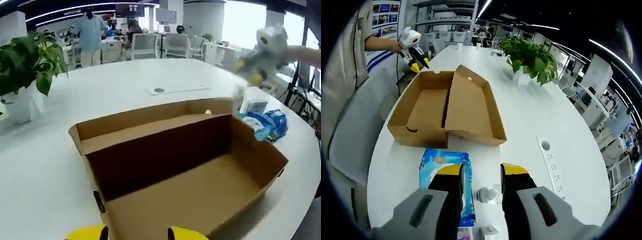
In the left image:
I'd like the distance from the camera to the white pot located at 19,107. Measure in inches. About 14.4 in.
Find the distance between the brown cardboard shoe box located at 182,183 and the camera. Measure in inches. About 10.4 in.
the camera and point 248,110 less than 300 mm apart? No.
